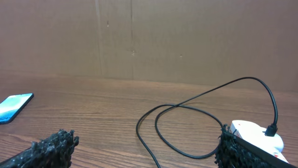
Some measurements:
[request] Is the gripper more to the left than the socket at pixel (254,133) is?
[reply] yes
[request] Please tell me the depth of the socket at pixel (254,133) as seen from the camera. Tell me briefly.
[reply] Approximately 29 centimeters.
